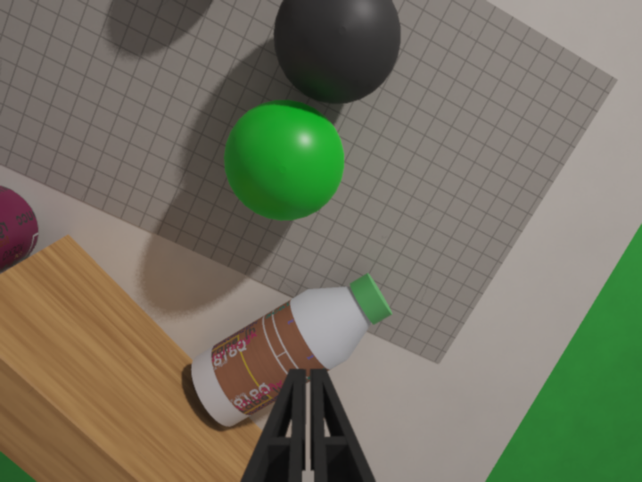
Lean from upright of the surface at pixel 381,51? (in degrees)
50°
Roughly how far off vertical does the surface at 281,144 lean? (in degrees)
67°
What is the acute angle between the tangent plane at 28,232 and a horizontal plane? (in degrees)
90°
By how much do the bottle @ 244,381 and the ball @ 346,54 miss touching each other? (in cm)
10.3 centimetres
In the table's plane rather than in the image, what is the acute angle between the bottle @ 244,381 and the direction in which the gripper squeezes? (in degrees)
32°
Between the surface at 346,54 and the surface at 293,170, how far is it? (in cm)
6.0 centimetres
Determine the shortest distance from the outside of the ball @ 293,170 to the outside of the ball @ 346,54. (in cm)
0.4 centimetres
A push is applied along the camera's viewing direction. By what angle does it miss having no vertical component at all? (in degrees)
74°
